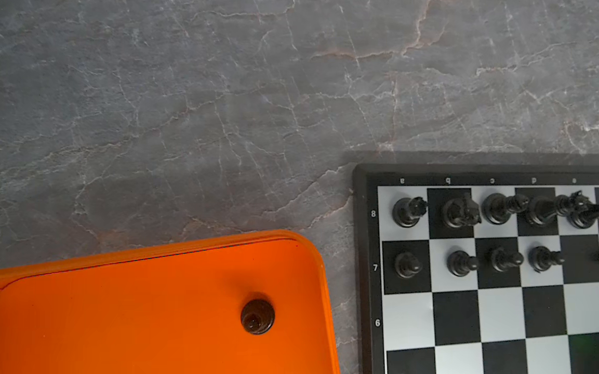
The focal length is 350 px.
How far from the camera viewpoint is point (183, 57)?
0.254 metres

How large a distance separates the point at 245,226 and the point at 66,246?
0.101m

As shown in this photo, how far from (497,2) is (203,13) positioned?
0.215 metres

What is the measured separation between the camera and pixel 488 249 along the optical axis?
8.27 inches

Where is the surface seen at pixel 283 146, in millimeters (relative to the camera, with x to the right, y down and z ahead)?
(-8, -23, 241)

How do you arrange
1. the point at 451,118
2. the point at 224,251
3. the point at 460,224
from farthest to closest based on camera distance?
the point at 451,118
the point at 224,251
the point at 460,224

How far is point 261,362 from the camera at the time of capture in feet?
0.692

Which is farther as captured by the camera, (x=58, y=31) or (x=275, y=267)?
(x=58, y=31)

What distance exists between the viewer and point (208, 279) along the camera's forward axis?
22.1 centimetres

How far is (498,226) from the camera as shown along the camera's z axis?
212 mm

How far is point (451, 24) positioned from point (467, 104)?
0.058 meters

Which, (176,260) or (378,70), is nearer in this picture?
(176,260)

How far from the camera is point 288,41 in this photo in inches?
10.08

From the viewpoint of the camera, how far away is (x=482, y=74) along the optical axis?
252 mm

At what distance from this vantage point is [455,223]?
0.205 metres

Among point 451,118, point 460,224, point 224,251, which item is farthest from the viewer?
point 451,118

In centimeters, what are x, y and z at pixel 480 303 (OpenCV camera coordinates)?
(11.7, 7.0, 20.3)

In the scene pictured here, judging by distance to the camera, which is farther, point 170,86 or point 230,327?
point 170,86

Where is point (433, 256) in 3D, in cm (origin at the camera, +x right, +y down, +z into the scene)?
(8.6, 4.2, 21.0)

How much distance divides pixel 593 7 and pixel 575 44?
0.121 feet

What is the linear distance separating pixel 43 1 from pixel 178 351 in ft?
0.709

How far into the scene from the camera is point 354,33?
0.257 metres

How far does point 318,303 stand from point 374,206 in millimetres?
67
